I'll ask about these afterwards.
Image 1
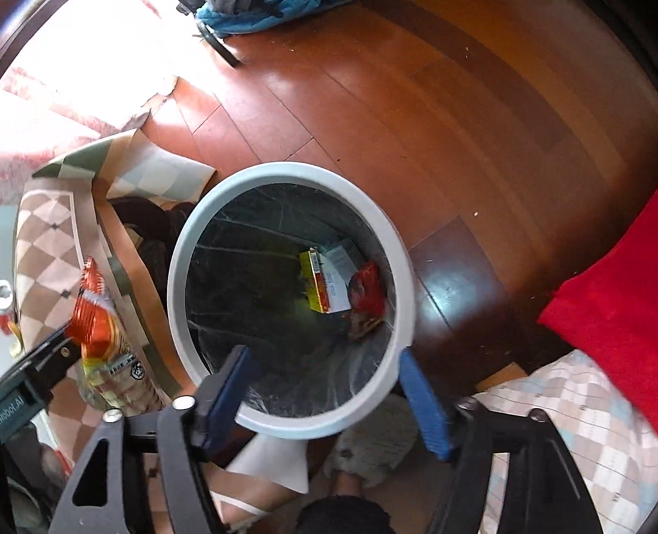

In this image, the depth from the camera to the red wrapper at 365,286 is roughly 37.2 cm.
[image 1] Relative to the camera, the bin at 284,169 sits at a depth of 20.9 cm.
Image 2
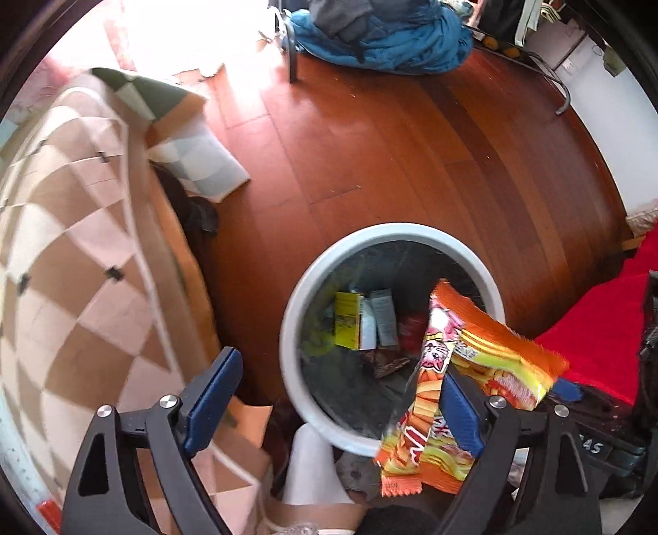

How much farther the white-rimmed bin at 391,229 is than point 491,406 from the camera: 18.2 cm.
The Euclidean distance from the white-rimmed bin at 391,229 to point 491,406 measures 20.5 cm.
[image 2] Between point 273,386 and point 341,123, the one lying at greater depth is point 341,123.
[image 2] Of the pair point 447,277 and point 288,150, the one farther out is point 288,150.
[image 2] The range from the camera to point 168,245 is 23.1 cm.
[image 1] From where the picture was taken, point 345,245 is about 39.2 cm away.
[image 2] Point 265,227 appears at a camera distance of 52.2 cm.
